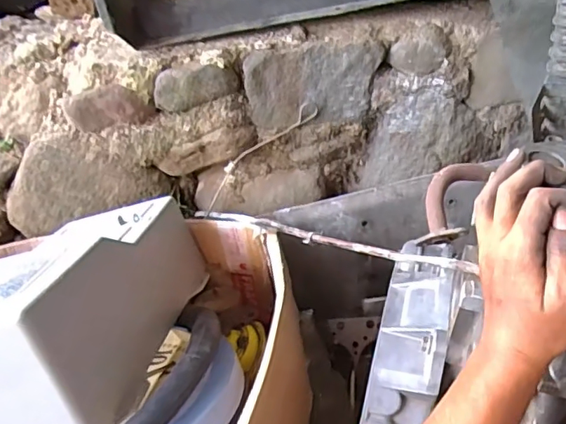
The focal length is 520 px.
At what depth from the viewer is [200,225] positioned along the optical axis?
898 millimetres

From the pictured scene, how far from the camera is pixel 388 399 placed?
1.720 feet

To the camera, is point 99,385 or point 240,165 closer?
point 99,385

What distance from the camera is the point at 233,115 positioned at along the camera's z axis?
869 mm

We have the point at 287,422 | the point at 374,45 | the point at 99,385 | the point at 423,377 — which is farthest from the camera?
the point at 374,45

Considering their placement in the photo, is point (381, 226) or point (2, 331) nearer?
point (2, 331)

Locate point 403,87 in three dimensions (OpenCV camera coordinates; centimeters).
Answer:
(20.7, -21.4, 85.7)

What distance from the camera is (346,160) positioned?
0.942 metres

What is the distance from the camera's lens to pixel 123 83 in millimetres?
837

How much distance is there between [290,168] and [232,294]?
23.8cm

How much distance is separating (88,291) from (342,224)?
0.472m

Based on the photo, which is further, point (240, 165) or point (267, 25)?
point (240, 165)

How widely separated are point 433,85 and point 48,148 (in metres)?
0.623

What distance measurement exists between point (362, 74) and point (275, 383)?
1.634 ft

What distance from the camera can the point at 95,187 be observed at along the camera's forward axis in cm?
89.8

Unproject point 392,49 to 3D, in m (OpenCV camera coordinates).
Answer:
(0.183, -0.272, 0.832)

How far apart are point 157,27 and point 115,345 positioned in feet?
1.626

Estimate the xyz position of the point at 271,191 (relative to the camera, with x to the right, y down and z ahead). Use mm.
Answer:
(-18, -38, 934)

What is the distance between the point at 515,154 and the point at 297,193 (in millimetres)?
582

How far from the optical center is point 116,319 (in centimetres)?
64.6

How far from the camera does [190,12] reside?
0.851 m

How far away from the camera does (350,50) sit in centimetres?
81.5

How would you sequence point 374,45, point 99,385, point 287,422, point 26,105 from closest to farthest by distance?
1. point 99,385
2. point 287,422
3. point 374,45
4. point 26,105
